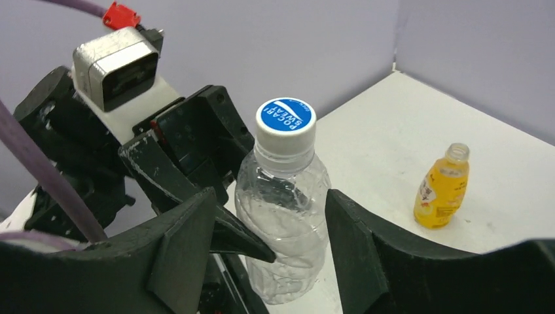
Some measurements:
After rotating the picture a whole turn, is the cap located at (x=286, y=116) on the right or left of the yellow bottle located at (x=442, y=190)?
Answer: Left.
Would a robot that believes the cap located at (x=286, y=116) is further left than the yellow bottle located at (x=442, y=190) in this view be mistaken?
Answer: No.
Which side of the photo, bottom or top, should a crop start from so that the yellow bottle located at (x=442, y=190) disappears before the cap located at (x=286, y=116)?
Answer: Bottom.
